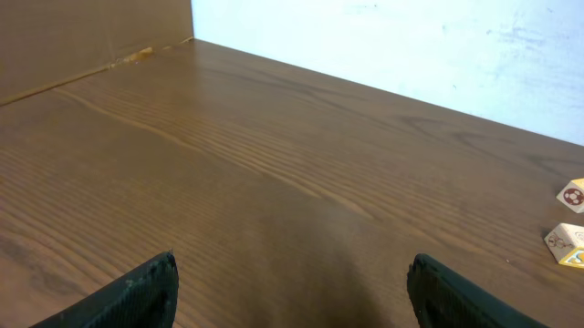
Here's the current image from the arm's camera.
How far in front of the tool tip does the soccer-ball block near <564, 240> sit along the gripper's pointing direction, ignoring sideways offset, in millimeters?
163
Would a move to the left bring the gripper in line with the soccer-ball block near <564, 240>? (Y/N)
N
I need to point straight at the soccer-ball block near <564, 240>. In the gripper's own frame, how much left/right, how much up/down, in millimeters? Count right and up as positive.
273, -127
